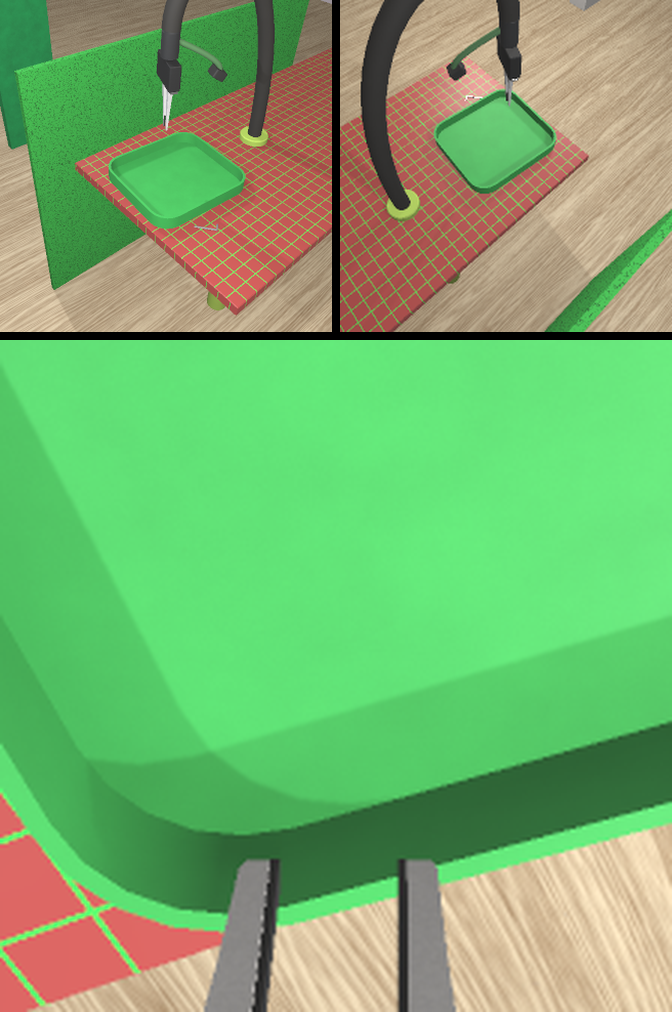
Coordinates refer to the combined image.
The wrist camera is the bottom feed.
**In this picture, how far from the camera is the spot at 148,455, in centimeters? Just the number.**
33.2

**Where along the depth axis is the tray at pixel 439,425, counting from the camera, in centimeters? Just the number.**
32.5

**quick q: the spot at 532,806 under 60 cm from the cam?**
yes

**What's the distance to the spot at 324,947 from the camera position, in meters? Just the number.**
1.652

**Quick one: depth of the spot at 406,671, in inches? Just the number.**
14.3

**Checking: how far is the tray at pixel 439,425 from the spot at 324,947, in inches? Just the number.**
54.6

